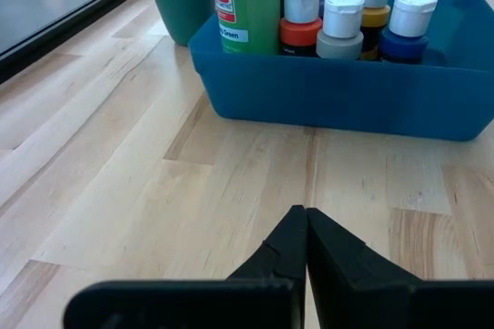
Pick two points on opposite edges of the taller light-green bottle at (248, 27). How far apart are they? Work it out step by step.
True span: about 4.5 cm
Edge pixels: (220, 27), (278, 27)
Span in the image = 278 - 220 = 58 px
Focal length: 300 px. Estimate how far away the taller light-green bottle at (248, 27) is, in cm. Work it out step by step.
Depth = focal length * true span / span in the image = 300 * 4.5 / 58 = 23.3 cm
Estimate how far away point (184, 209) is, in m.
0.208
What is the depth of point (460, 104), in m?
0.217
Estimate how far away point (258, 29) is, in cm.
22.0
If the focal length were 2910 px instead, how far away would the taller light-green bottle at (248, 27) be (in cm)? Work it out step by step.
Depth = focal length * true span / span in the image = 2910 * 4.5 / 58 = 225.8 cm
